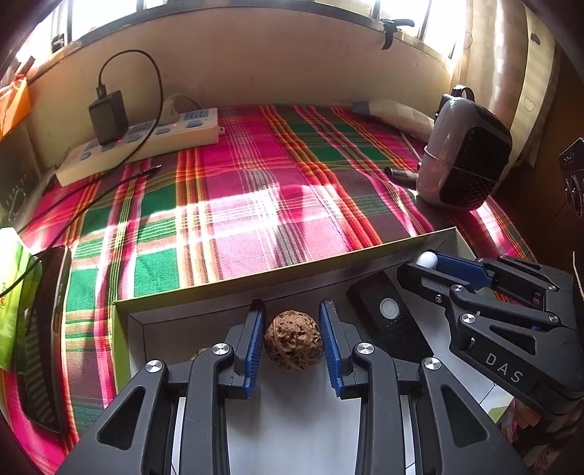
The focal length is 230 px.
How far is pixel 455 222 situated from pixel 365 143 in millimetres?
173

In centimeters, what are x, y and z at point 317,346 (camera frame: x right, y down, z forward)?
(1.2, 4.6, 9.8)

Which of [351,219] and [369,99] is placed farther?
[369,99]

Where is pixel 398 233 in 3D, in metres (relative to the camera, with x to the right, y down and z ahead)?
(0.096, -0.014, 0.189)

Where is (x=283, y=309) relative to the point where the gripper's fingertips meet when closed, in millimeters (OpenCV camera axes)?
(-5, 2, 2)

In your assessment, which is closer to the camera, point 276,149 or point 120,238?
point 120,238

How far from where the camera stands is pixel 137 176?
19.2cm

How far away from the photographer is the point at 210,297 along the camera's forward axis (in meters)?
0.111

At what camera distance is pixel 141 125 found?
230 mm

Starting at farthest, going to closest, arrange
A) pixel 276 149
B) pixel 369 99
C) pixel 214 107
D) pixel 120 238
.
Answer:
1. pixel 369 99
2. pixel 214 107
3. pixel 276 149
4. pixel 120 238

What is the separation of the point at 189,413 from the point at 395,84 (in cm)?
56.7

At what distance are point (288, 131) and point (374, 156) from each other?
12.4 cm

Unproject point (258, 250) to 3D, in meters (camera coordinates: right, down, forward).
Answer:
(-0.024, 0.001, 0.159)

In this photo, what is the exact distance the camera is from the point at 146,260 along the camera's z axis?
5.57 inches

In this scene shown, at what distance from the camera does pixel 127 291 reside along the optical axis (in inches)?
4.91

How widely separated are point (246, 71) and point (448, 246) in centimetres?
37.9

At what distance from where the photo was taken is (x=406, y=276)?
0.133 m

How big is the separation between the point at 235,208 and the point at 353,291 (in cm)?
11.5

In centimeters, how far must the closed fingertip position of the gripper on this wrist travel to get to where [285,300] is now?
0.7

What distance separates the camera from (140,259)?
0.462 ft

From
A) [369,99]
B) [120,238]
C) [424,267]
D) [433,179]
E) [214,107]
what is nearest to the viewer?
[424,267]

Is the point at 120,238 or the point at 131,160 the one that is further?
the point at 131,160

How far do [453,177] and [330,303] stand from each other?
188 mm

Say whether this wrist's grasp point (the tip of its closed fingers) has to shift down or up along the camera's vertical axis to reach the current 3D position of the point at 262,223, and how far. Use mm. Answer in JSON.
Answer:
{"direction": "up", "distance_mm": 54}

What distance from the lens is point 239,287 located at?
0.369 ft

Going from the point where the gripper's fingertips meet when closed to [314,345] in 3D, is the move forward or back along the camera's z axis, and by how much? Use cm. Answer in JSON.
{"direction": "back", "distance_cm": 3.3}

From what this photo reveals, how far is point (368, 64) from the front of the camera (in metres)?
0.312
